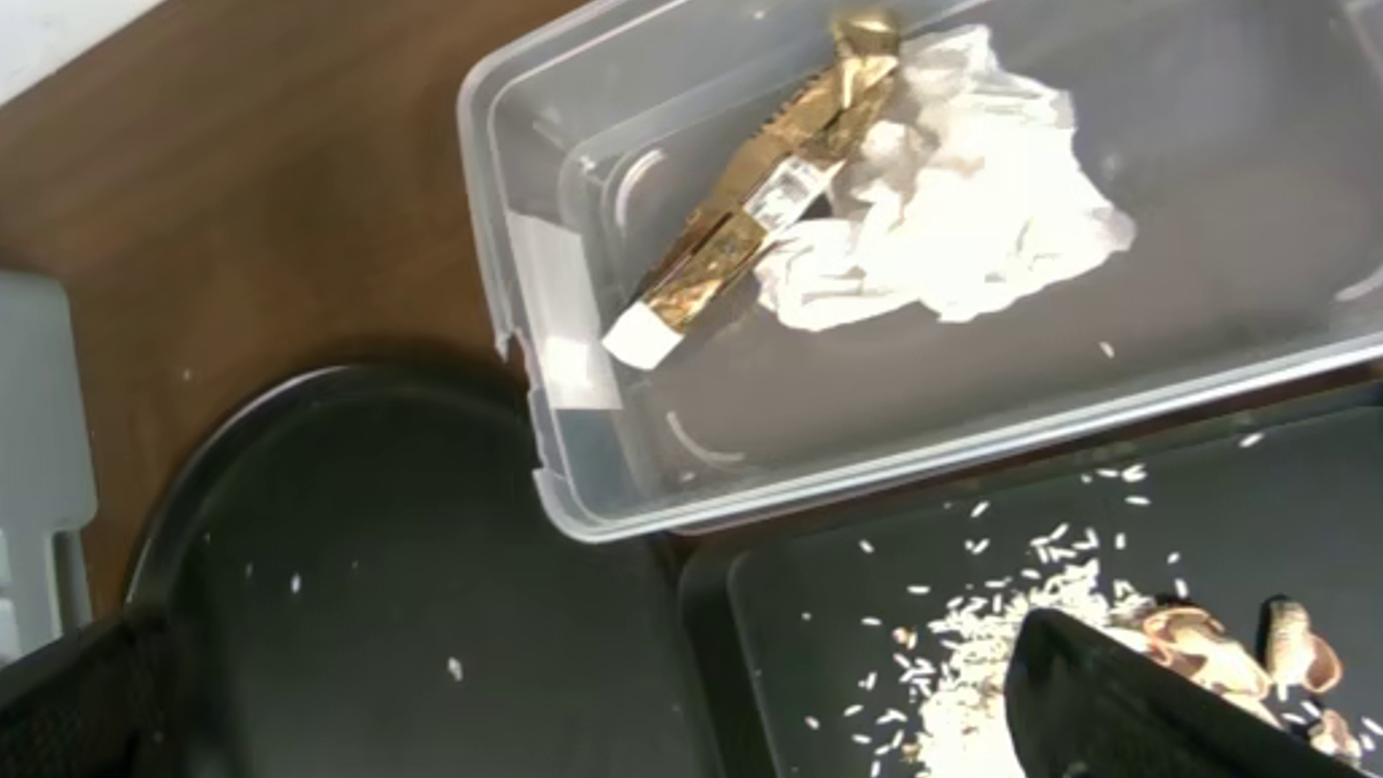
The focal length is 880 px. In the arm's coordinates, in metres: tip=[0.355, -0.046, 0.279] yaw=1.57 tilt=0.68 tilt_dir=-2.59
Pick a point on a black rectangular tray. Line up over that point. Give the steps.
Black rectangular tray: at (1311, 518)
Going straight down, the gripper lands at: (866, 511)
Gap right in the picture ≈ 0.147 m
Gap up in the picture ≈ 0.002 m
Picture right, in the arm's axes = (cos(yaw), sin(yaw)) = (cos(1.57), sin(1.57)) = (0.001, 1.000)
Picture up, in the arm's axes = (-sin(yaw), cos(yaw)) = (-1.000, 0.001)
Move = gap right * picture right + gap up * picture up = 0.147 * (0.001, 1.000) + 0.002 * (-1.000, 0.001) = (-0.002, 0.147) m
Goal = tip + move = (0.355, -0.046) + (-0.002, 0.147) = (0.353, 0.101) m
Length of the move = sqrt((-0.002)^2 + 0.147^2) = 0.147 m
Lined up already (within 0.02 m)? 0.147 >= 0.02, so no
